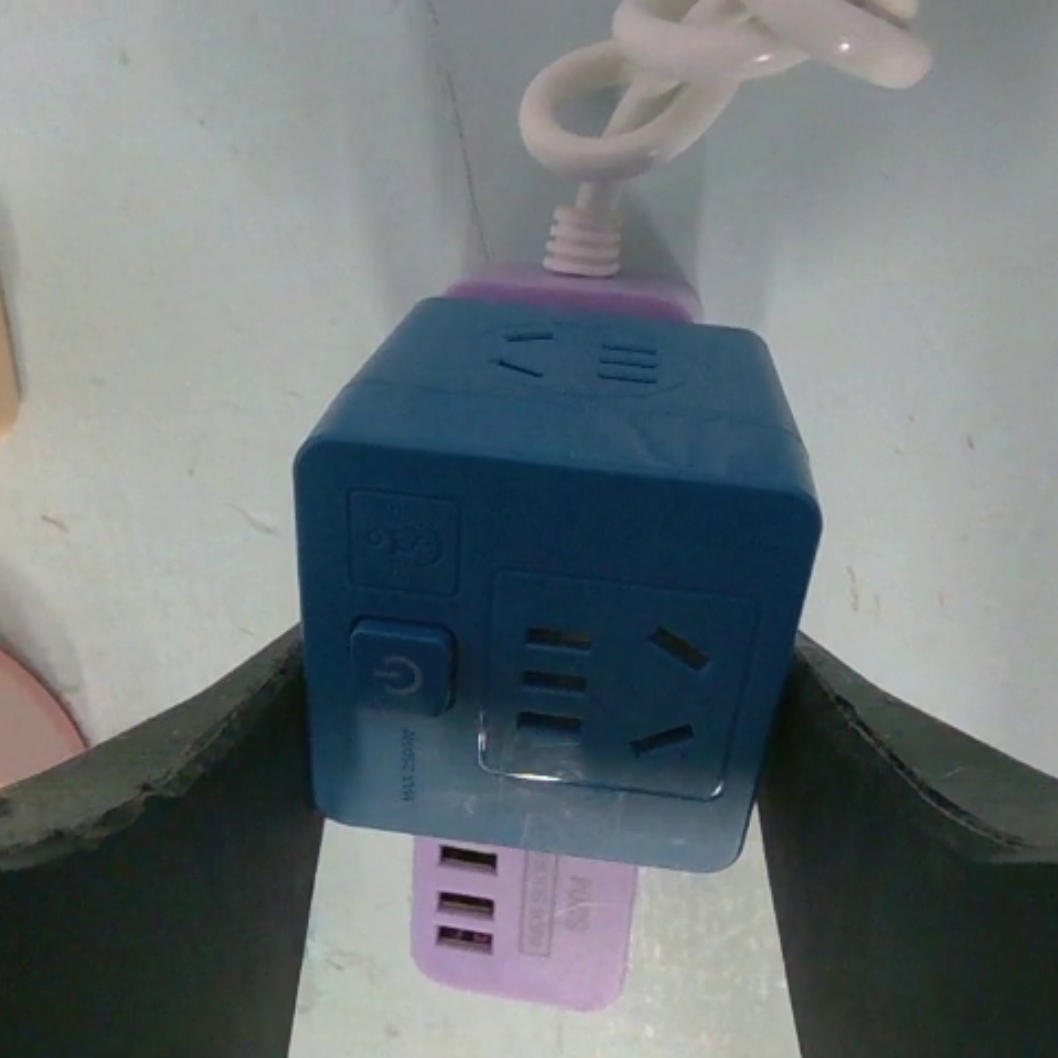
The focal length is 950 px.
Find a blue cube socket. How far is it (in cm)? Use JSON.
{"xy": [558, 512], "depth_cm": 10.6}
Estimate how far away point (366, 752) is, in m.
0.121
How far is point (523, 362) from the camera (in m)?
0.129
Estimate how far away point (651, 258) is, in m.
0.188
